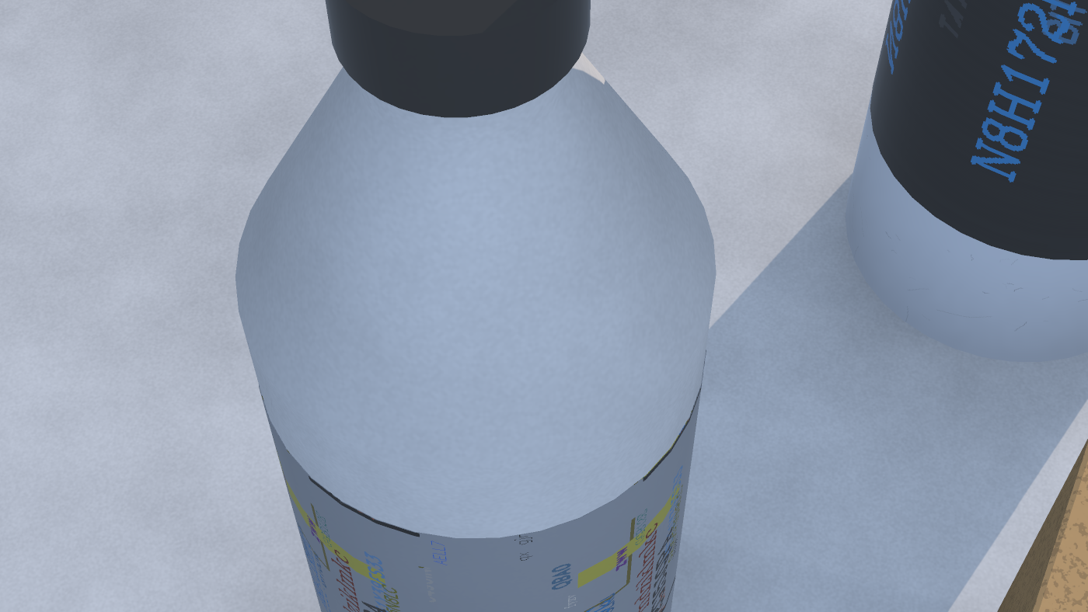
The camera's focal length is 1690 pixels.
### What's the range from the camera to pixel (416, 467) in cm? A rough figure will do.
22cm

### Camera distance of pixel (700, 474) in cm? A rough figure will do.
37cm

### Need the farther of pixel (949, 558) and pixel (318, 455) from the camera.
pixel (949, 558)

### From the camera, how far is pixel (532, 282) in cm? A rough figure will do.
20cm

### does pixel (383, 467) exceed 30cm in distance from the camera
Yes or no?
no

